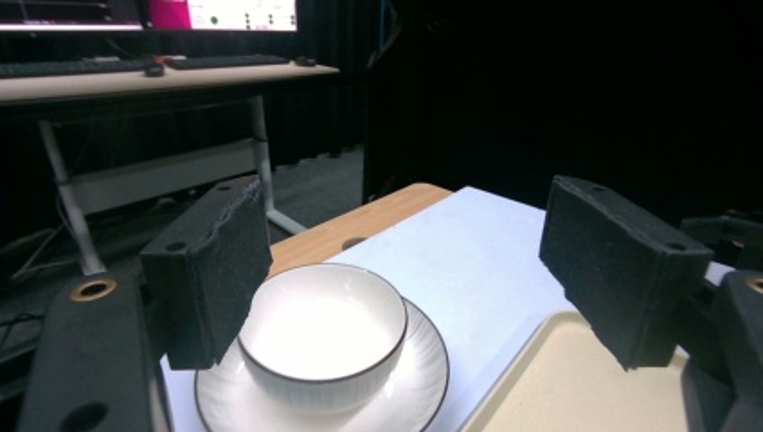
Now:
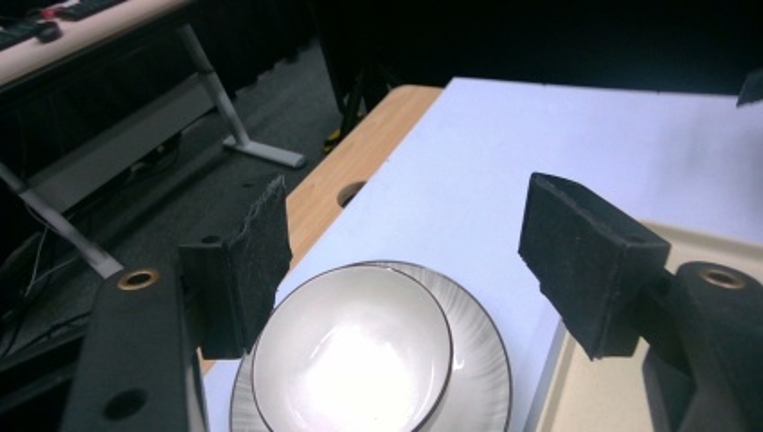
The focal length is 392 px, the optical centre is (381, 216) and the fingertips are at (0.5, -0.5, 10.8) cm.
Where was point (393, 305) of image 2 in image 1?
[362, 301]
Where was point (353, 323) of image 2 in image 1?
[322, 311]
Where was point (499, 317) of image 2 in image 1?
[451, 355]
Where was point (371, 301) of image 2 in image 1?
[344, 296]
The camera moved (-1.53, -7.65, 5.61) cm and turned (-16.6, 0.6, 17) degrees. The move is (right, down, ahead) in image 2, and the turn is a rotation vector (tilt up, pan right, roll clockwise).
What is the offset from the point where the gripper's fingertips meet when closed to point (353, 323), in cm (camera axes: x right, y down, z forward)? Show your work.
In image 1: (322, 311)
Lens distortion: small
With the camera's turn undone = (322, 311) rotated by (16.6, -0.6, -17) degrees = (333, 210)
Parallax in y = 210 − 323 = -113 px
Pixels from centre = 210 − 216 = -6 px
Depth = (focal length × move down − pixels from centre × move ahead) / parallax = (392 × (-7.65) − (-6) × 5.61) / (-113) = (-2998.8 − (-33.66)) / (-113) = -2965.14 / (-113) = 26.2 cm
Right of the camera = (x − centre x) × depth / focal length = (353 − 381) × 26.2 / 392 = -1.9 cm
Down from the camera = (y − centre y) × depth / focal length = (323 − 216) × 26.2 / 392 = 7.2 cm
From the fingertips = (right, down, depth) − fingertips = (-1.9, 7.2, 26.2) − (0.5, -0.5, 10.8) = (-2.4, 7.7, 15.4) cm
Is that point where the fingertips would close? no
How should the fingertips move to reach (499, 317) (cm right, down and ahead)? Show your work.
In image 1: (451, 355)
Lens distortion: small
With the camera's turn undone = (451, 355) rotated by (16.6, -0.6, -17) degrees = (463, 213)
Parallax in y = 213 − 317 = -104 px
Pixels from centre = 213 − 216 = -3 px
Depth = (focal length × move down − pixels from centre × move ahead) / parallax = (392 × (-7.65) − (-3) × 5.61) / (-104) = (-2998.8 − (-16.83)) / (-104) = -2981.97 / (-104) = 28.7 cm
Right of the camera = (x − centre x) × depth / focal length = (499 − 381) × 28.7 / 392 = 8.6 cm
Down from the camera = (y − centre y) × depth / focal length = (317 − 216) × 28.7 / 392 = 7.4 cm
From the fingertips = (right, down, depth) − fingertips = (8.6, 7.4, 28.7) − (0.5, -0.5, 10.8) = (8.1, 7.9, 17.9) cm
Is that point where the fingertips would close? no
